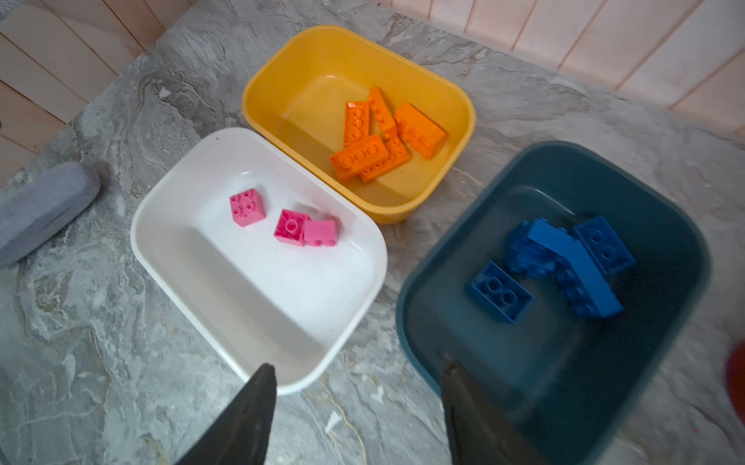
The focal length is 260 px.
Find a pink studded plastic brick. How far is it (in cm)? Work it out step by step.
Pixel: (246, 204)
Opposite edges: (241, 192), (252, 223)
Span in pixels = sqrt((252 - 241)**2 + (223 - 192)**2) = 33 px
Physical span ~ 3.7 cm
Depth = focal length * physical span / span in pixels = 260 * 3.7 / 33 = 29.2 cm
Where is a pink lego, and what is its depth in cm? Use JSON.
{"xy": [288, 233], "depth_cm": 29.3}
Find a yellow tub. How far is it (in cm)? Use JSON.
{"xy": [324, 70], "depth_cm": 36.4}
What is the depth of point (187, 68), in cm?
41.6
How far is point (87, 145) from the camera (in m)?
0.385
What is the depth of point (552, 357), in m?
0.246
